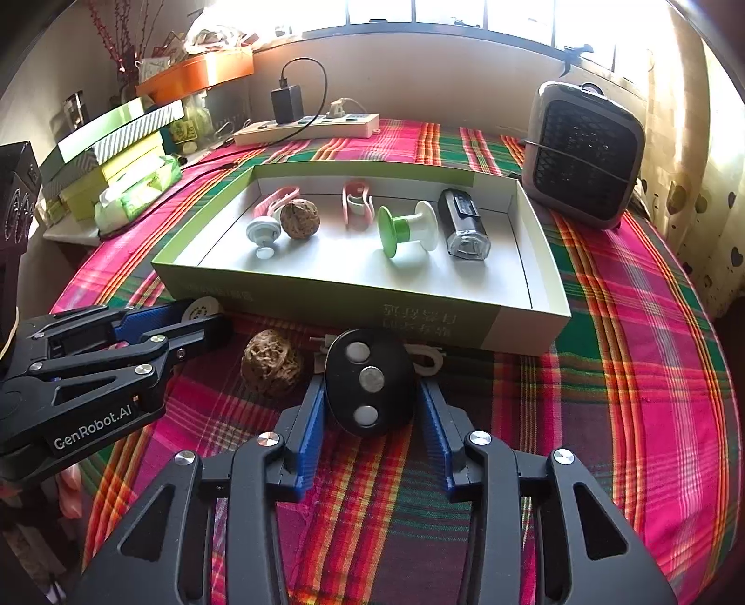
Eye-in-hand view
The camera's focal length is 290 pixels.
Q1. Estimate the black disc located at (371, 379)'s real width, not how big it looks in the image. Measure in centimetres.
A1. 3.8 cm

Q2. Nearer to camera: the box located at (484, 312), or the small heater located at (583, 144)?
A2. the box

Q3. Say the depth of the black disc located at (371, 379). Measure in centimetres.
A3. 11.5 cm

